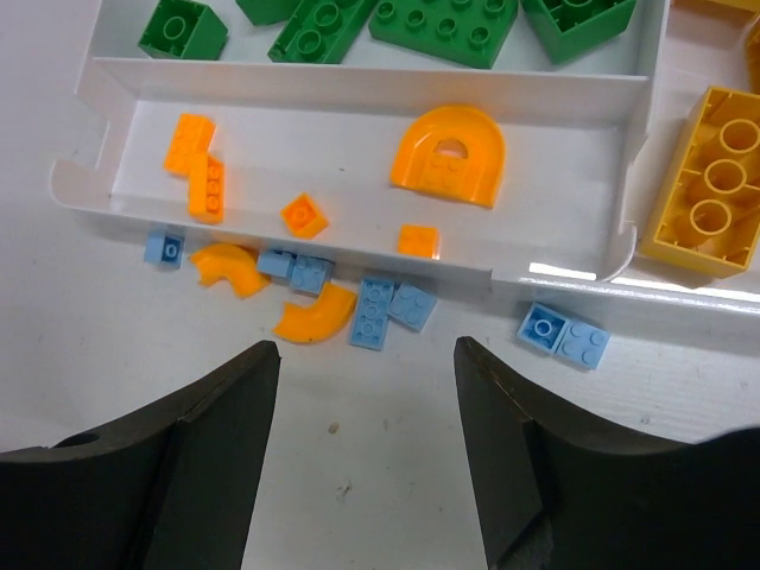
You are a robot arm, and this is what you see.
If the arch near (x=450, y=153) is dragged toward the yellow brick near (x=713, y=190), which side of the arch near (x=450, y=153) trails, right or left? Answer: left
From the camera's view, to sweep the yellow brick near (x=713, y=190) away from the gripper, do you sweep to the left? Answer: no
